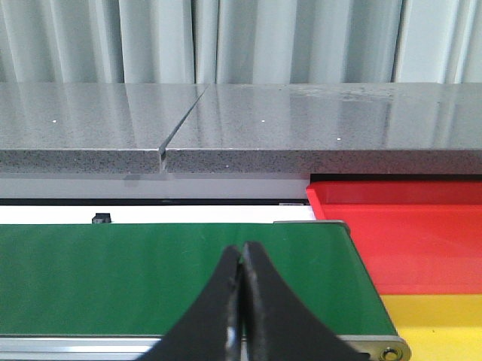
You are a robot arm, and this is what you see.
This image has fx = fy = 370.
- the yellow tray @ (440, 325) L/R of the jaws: right
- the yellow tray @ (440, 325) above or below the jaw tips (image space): below
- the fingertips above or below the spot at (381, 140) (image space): below
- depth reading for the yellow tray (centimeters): 34.4
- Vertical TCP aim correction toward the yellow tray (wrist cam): down
